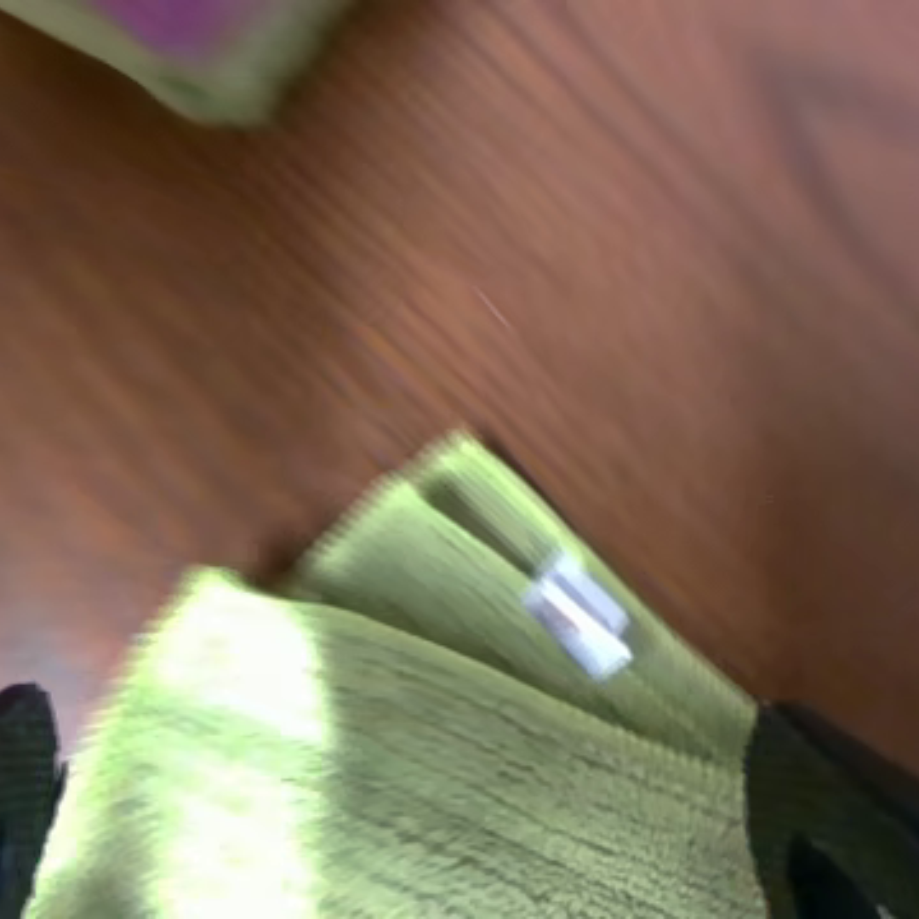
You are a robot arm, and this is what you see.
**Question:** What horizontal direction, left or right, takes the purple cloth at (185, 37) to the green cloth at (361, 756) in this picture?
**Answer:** Right

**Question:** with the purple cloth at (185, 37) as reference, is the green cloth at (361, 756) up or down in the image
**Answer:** Down

